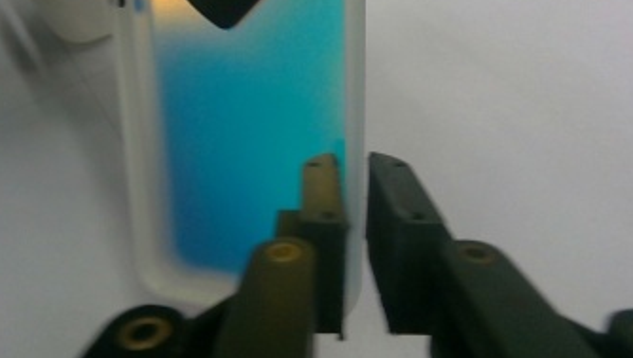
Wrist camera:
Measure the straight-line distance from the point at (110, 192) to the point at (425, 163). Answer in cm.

18.0 cm.

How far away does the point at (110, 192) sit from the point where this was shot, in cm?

22.9 cm.

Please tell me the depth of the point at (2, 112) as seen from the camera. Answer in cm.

25.5 cm.

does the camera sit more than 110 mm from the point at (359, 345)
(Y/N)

Y.

